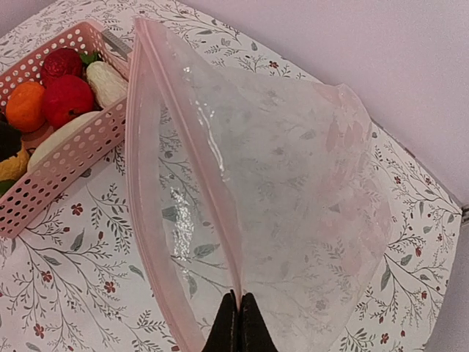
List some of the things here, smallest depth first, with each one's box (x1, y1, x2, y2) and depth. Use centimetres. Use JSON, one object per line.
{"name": "pink plastic basket", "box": [0, 21, 129, 238], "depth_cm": 22.2}
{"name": "orange fruit", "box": [6, 81, 45, 133], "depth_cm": 24.7}
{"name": "white vegetable", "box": [27, 111, 100, 170], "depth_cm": 24.7}
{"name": "red strawberry", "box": [42, 75, 94, 129], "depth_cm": 25.5}
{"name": "red strawberry", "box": [40, 48, 83, 87], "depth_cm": 27.1}
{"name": "white vegetable", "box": [86, 62, 128, 109], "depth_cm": 28.6}

